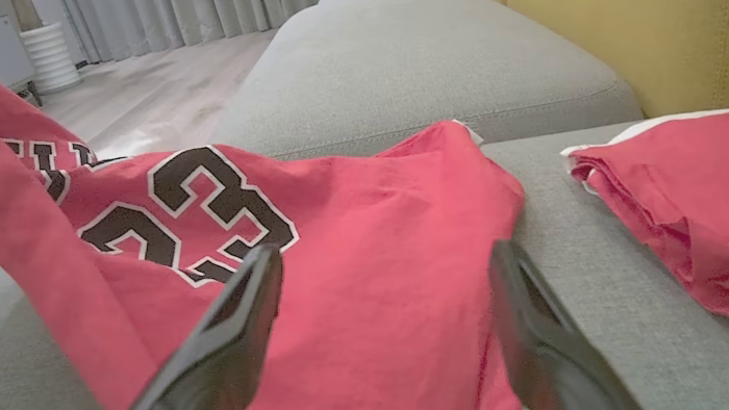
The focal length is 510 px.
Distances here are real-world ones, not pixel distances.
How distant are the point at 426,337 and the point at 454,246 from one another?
64 millimetres

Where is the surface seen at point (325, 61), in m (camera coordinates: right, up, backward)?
(-0.061, 0.223, -0.808)

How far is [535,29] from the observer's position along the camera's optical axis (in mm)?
800

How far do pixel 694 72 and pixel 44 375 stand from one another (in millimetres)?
625

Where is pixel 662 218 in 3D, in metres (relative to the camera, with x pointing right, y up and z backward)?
(0.128, -0.006, -0.216)

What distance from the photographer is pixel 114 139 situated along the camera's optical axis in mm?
2000

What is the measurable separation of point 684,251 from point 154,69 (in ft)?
10.795

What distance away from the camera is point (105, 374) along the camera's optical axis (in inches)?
6.47

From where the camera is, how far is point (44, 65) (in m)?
2.968

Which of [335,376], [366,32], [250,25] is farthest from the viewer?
[250,25]

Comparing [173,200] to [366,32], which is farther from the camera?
[366,32]

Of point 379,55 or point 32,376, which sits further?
point 379,55

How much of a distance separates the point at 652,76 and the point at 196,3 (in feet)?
11.616

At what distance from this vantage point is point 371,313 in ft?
0.738

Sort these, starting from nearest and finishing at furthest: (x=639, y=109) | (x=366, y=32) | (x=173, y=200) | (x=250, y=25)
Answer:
(x=173, y=200), (x=639, y=109), (x=366, y=32), (x=250, y=25)

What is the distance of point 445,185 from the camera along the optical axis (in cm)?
31.0

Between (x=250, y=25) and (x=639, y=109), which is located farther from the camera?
(x=250, y=25)

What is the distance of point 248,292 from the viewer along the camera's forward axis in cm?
9.2

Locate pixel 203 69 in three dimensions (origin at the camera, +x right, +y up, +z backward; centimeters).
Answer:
(-87.3, 73.7, -283.0)

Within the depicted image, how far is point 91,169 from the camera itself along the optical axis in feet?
0.822

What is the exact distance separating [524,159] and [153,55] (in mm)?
3615

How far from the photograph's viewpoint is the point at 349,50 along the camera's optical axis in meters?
0.850

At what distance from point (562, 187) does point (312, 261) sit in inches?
6.60
